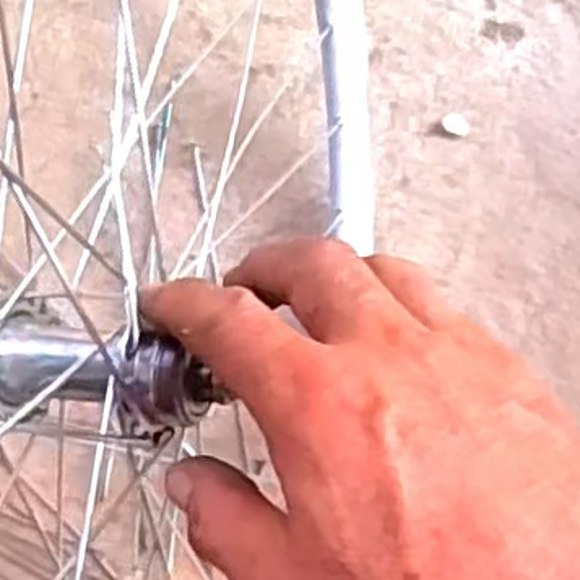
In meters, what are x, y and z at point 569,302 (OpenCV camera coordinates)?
(0.163, 0.008, 0.621)

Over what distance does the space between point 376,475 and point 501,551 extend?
0.032 m

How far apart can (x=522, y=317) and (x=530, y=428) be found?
1.198 ft

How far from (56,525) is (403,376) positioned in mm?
444

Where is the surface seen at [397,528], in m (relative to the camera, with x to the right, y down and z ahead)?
(0.024, 0.055, 0.240)

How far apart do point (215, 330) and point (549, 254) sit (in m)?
0.381

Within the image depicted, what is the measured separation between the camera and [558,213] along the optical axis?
2.042 feet

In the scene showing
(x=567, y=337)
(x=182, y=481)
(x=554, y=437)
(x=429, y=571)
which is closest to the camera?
(x=429, y=571)

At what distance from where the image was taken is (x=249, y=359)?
10.74 inches

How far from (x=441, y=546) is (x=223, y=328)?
0.084 metres

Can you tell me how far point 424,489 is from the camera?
0.243 metres

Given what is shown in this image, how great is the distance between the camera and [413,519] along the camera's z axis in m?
0.240

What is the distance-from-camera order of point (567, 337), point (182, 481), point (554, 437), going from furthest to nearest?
1. point (567, 337)
2. point (182, 481)
3. point (554, 437)

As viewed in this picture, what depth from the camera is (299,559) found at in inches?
9.96

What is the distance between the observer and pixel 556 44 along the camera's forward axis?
0.629 meters

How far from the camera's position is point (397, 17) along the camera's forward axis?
638mm

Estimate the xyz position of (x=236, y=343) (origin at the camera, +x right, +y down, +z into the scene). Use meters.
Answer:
(-0.014, 0.014, 0.278)

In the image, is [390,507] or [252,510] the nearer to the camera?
[390,507]

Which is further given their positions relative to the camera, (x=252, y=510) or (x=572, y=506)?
(x=252, y=510)

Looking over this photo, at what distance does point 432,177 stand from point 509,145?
4.8cm

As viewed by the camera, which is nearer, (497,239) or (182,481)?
(182,481)

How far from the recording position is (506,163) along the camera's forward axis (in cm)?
62.5

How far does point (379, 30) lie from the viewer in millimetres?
639
